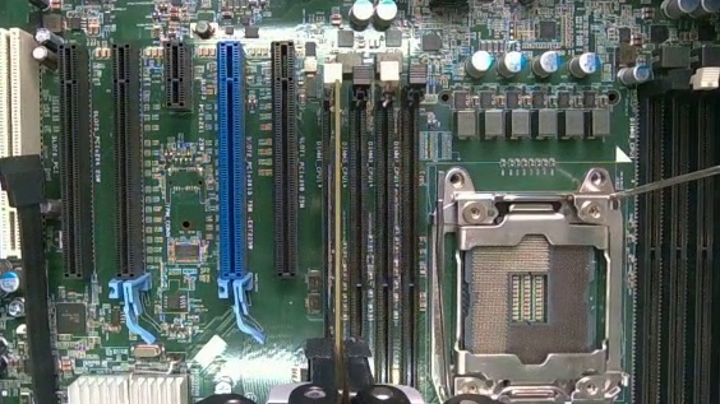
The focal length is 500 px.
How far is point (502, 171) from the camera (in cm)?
19.9
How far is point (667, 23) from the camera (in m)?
0.198
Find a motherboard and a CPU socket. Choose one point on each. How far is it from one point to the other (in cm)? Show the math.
Motherboard: pixel (322, 135), depth ≈ 19.8 cm
CPU socket: pixel (538, 256), depth ≈ 19.7 cm
Difference in the image plane ≈ 9.8 cm
Depth difference = 19.8 - 19.7 = 0.1 cm
Straight-line distance = √(difference in the image plane² + depth difference²) = √(9.8² + 0.1²) = 9.8 cm
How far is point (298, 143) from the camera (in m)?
0.199
